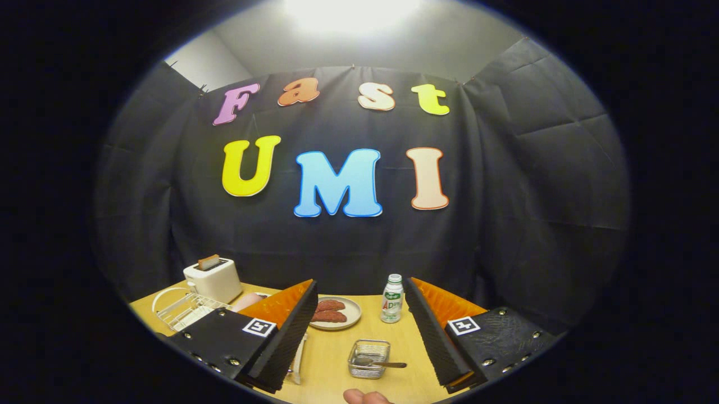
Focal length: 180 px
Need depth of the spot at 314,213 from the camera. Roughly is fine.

About 68 centimetres.

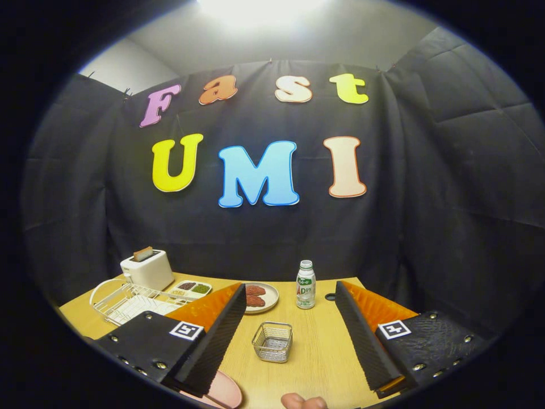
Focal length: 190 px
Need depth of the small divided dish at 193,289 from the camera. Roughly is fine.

About 61 centimetres.

